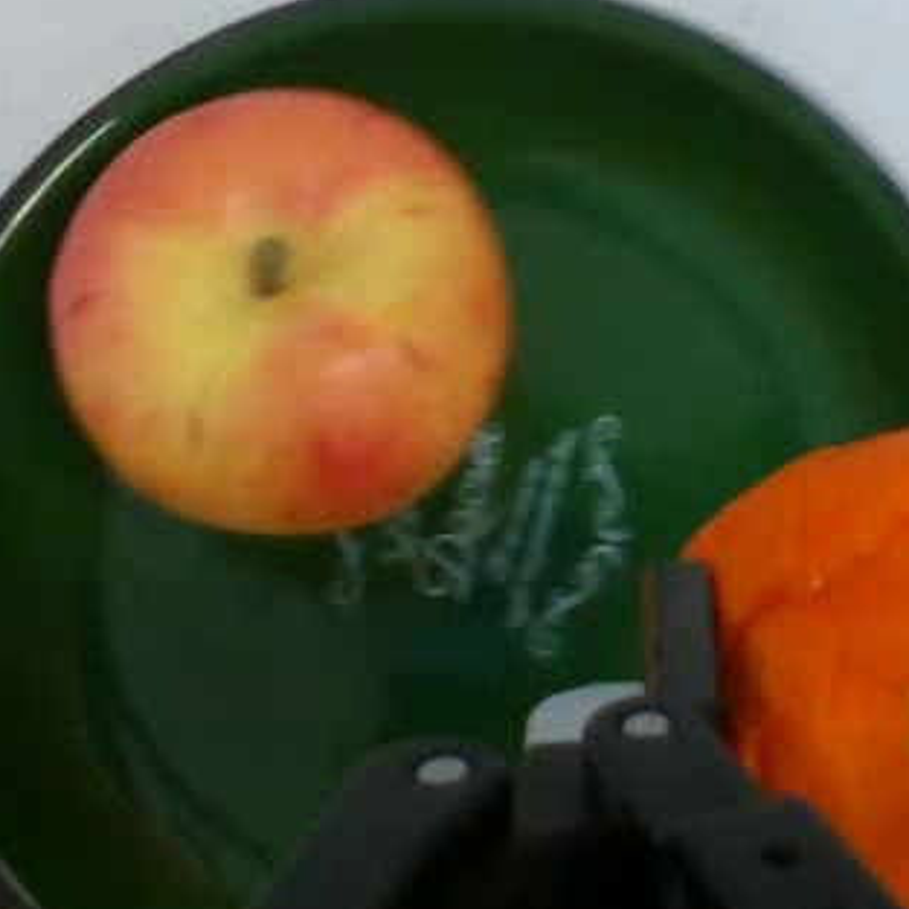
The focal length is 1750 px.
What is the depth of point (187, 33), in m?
0.39
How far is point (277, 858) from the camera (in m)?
0.35
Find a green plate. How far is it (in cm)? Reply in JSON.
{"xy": [132, 689], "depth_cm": 35.6}
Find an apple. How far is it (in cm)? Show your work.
Pixel: (280, 280)
Opposite edges: (50, 310), (509, 310)
Size in pixels = 509 - 50 = 459 px
Real size ≈ 8.1 cm
Depth = focal length · real size / size in pixels = 1750 · 8.1 / 459 = 30.9 cm
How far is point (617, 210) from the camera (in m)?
0.38
